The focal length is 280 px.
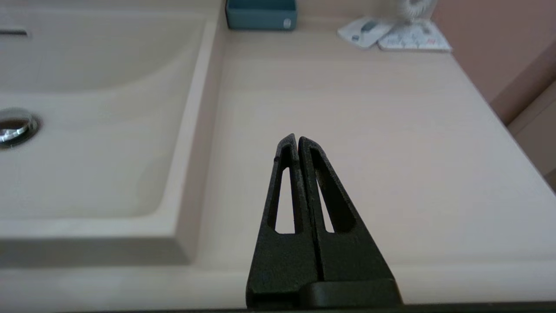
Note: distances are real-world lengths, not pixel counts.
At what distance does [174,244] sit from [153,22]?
33.0 centimetres

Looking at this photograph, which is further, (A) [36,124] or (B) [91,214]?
(A) [36,124]

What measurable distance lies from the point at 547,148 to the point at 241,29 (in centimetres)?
75.7

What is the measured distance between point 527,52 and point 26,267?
894 mm

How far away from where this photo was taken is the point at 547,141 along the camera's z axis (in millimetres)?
654

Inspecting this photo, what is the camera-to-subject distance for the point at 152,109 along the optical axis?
396 mm

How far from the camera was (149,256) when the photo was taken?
0.22m

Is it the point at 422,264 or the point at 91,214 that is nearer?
the point at 422,264

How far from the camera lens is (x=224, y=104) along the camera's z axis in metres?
0.36

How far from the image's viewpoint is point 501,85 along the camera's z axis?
25.91 inches

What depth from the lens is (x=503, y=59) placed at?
0.60 m

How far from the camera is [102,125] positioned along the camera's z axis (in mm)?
395

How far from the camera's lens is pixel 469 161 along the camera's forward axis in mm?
319

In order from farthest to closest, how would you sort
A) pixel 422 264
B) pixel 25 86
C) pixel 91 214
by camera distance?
pixel 25 86 > pixel 91 214 > pixel 422 264

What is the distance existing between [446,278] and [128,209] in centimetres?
32.3

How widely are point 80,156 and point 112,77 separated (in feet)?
0.47

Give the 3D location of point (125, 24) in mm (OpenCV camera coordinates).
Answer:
(-221, -192, 388)

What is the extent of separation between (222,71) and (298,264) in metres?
0.38

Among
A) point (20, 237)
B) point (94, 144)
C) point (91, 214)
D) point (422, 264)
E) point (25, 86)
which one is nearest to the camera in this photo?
point (20, 237)

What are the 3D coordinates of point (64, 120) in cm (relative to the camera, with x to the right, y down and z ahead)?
(-32.1, -5.8, 40.6)

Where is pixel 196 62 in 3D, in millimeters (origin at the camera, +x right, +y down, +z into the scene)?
(-101, -117, 331)

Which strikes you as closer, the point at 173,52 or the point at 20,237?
the point at 20,237

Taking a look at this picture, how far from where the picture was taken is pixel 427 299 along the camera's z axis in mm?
230
